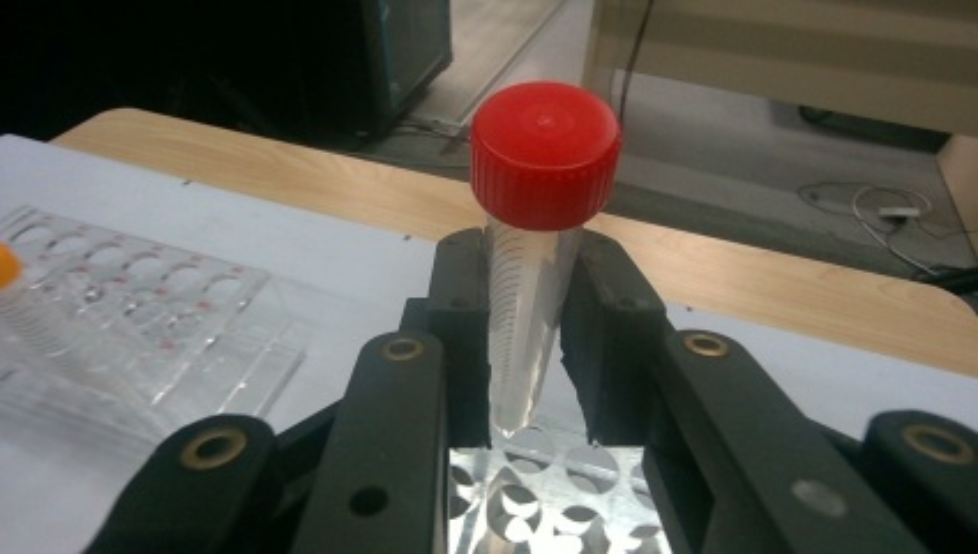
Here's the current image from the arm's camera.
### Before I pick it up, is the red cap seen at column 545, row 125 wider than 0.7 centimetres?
Yes.

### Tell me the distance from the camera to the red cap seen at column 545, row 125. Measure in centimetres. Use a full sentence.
The camera sees the red cap seen at column 545, row 125 at a depth of 6.1 centimetres.

